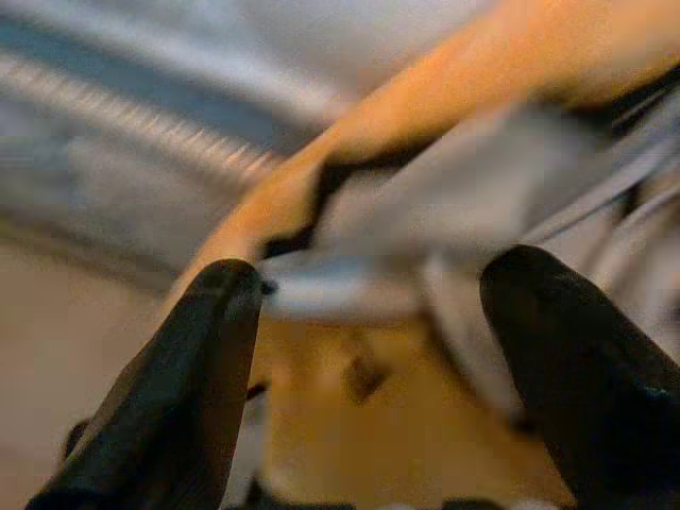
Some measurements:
Tell me the distance from the viewpoint to pixel (568, 285).
~0.077 m
Which is nearest the camera out of pixel (607, 350) and pixel (578, 209)?
pixel (607, 350)
Can you tell me whether pixel (551, 446) or pixel (456, 347) is closer to the camera?
pixel (551, 446)
What's the camera's distance to pixel (613, 327)?
~0.068 m
Camera-to-pixel (378, 102) range?
~0.081 m
What is the true 3D distance from pixel (551, 446) to pixel (378, 102)?
~0.070 m
